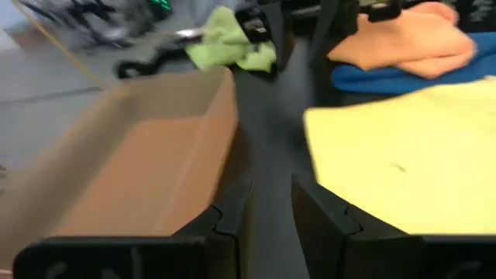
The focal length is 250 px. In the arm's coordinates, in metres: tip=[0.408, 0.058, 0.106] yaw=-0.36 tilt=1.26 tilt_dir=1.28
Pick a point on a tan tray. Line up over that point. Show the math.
Tan tray: at (148, 147)
Going straight down, the gripper lands: below the picture
Gap right in the picture ≈ -0.173 m
Gap up in the picture ≈ 0.186 m
Picture right, in the arm's axes = (cos(yaw), sin(yaw)) = (cos(-0.36), sin(-0.36)) = (0.936, -0.352)
Picture up, in the arm's axes = (-sin(yaw), cos(yaw)) = (0.352, 0.936)
Move = gap right × picture right + gap up × picture up = -0.173 × (0.936, -0.352) + 0.186 × (0.352, 0.936) = (-0.096, 0.235) m
Goal = tip + move = (0.408, 0.058) + (-0.096, 0.235) = (0.312, 0.293) m
Length of the move = √((-0.096)² + 0.235²) = 0.254 m
Already lined up (within 0.02 m)? 0.254 ≥ 0.02, so no
